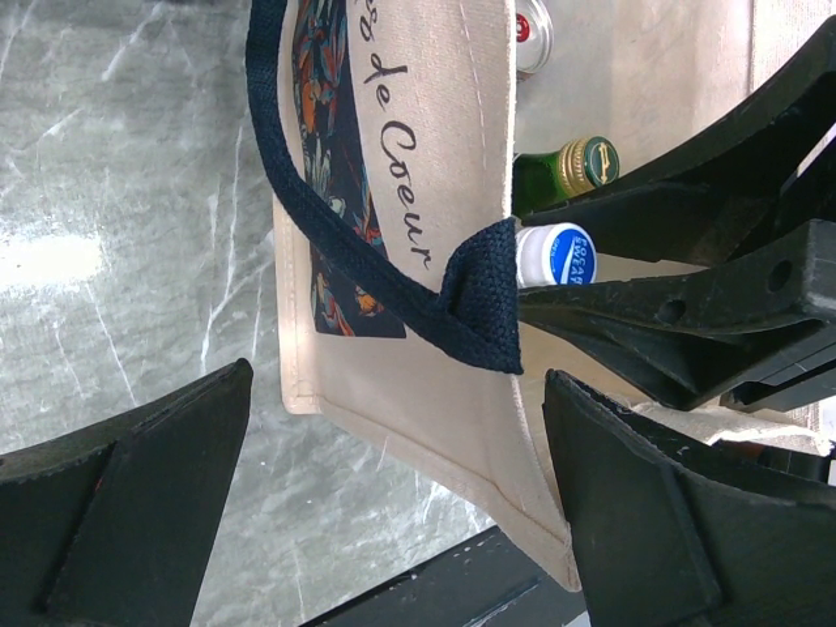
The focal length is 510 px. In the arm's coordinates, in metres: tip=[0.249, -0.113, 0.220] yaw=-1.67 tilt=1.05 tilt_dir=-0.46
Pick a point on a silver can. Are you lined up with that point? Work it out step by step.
Silver can: pixel (536, 32)
Spot straight below the gripper: (236, 361)
Gap right in the image ~ 0.125 m
Gap up in the image ~ 0.187 m
Image right, in the arm's axes = (cos(yaw), sin(yaw)) = (cos(-1.67), sin(-1.67)) = (-0.099, -0.995)
Image up, in the arm's axes = (-sin(yaw), cos(yaw)) = (0.995, -0.099)
Move = gap right * image right + gap up * image up = 0.125 * (-0.099, -0.995) + 0.187 * (0.995, -0.099) = (0.174, -0.143) m
New position = tip + move = (0.249, -0.113) + (0.174, -0.143) = (0.423, -0.256) m
Length of the move = sqrt(0.174**2 + (-0.143)**2) = 0.225 m
Lined up (within 0.02 m)? 0.225 >= 0.02, so no
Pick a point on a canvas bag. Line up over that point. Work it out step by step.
Canvas bag: pixel (389, 110)
Spot straight below the gripper: (236, 361)
Gap right in the image ~ -0.001 m
Gap up in the image ~ 0.082 m
Image right, in the arm's axes = (cos(yaw), sin(yaw)) = (cos(-1.67), sin(-1.67)) = (-0.099, -0.995)
Image up, in the arm's axes = (-sin(yaw), cos(yaw)) = (0.995, -0.099)
Move = gap right * image right + gap up * image up = -0.001 * (-0.099, -0.995) + 0.082 * (0.995, -0.099) = (0.082, -0.007) m
New position = tip + move = (0.249, -0.113) + (0.082, -0.007) = (0.331, -0.120) m
Length of the move = sqrt(0.082**2 + (-0.007)**2) = 0.082 m
Lined up before moving (within 0.02 m)? 0.082 >= 0.02, so no
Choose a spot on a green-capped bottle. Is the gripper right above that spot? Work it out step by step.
Green-capped bottle: pixel (546, 179)
Spot straight below the gripper: (236, 361)
Gap right in the image ~ 0.104 m
Gap up in the image ~ 0.091 m
Image right, in the arm's axes = (cos(yaw), sin(yaw)) = (cos(-1.67), sin(-1.67)) = (-0.099, -0.995)
Image up, in the arm's axes = (-sin(yaw), cos(yaw)) = (0.995, -0.099)
Move = gap right * image right + gap up * image up = 0.104 * (-0.099, -0.995) + 0.091 * (0.995, -0.099) = (0.080, -0.112) m
New position = tip + move = (0.249, -0.113) + (0.080, -0.112) = (0.329, -0.225) m
Length of the move = sqrt(0.080**2 + (-0.112)**2) = 0.138 m
Lined up (within 0.02 m)? 0.138 >= 0.02, so no
